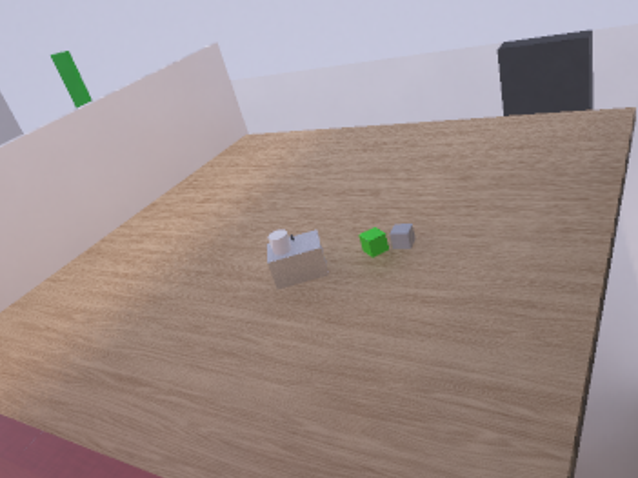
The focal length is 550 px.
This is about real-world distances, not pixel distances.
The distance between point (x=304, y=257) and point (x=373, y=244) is 4 in.
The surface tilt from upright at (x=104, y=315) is 90 degrees.
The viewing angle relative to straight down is 61 degrees.
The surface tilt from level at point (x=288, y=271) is 90 degrees.
